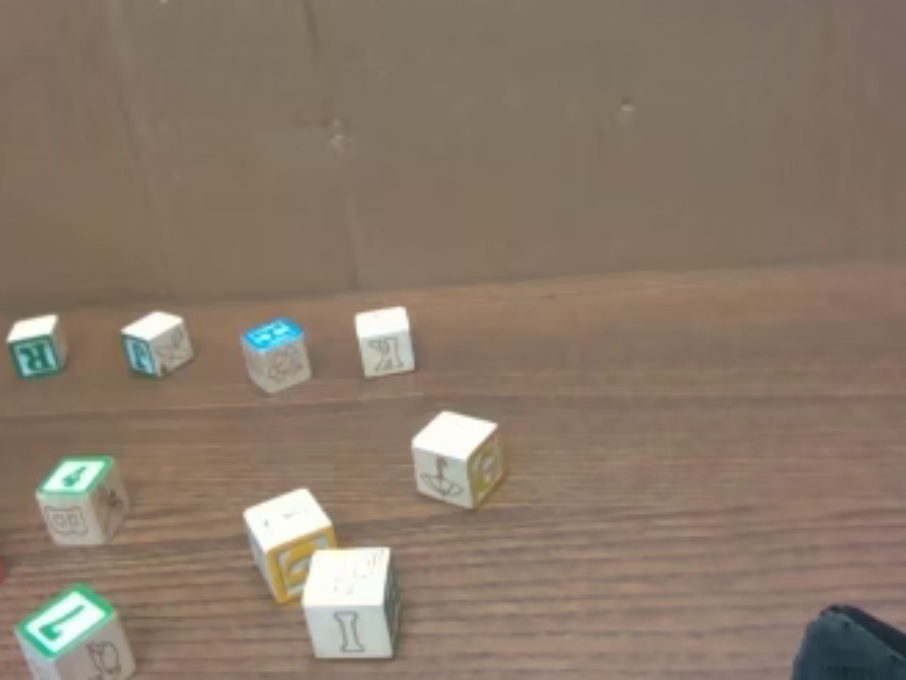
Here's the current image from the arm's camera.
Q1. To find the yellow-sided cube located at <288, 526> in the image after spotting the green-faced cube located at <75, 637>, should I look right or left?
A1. Right.

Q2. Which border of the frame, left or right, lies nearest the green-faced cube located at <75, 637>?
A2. Left.

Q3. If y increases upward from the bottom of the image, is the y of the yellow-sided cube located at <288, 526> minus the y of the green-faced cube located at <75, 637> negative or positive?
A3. Positive.

